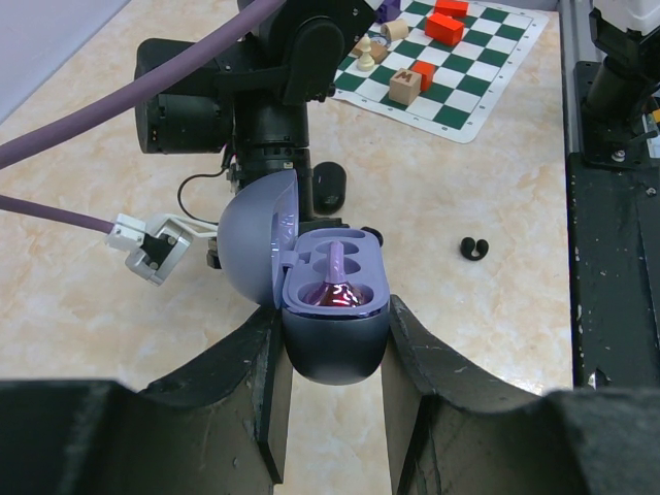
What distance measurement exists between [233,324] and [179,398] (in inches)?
13.67

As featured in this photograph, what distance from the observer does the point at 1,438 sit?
0.03 metres

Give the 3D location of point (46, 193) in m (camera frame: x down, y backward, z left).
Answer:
(-0.062, -0.510, 0.324)

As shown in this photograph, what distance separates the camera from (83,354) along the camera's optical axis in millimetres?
393

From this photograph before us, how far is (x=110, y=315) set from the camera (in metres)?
0.41

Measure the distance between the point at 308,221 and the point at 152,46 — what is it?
153mm

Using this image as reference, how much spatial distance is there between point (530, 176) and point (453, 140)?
9.8 centimetres

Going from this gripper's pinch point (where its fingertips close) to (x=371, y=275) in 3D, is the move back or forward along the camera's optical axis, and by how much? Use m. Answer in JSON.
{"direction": "back", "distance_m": 0.034}

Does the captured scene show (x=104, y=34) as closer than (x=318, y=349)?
No

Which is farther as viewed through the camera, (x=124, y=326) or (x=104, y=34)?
(x=104, y=34)

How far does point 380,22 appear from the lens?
0.69 metres

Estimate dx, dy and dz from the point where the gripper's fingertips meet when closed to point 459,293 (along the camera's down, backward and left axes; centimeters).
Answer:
(2.3, -26.2, -11.8)

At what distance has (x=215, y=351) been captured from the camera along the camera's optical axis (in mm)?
94

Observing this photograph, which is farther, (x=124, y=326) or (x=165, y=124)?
(x=124, y=326)

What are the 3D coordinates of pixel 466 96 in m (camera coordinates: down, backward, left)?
(-0.196, -0.574, -0.177)

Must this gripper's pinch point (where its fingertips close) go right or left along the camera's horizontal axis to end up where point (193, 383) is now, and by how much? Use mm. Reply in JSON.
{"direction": "left", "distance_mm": 25}

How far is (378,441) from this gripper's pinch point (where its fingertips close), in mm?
234

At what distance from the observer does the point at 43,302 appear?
426 millimetres

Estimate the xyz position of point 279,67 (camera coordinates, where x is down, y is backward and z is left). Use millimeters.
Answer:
(-111, -274, 31)

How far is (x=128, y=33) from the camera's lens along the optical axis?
70.5 centimetres

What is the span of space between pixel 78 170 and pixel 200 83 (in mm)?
330

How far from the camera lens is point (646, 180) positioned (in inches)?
18.43

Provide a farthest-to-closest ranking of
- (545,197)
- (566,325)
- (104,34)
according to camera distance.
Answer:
(104,34), (545,197), (566,325)

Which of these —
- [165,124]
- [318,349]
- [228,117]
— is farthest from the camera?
[228,117]

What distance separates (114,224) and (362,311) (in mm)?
220

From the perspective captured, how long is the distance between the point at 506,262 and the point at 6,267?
1.640ft

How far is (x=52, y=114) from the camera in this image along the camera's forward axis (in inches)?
23.36
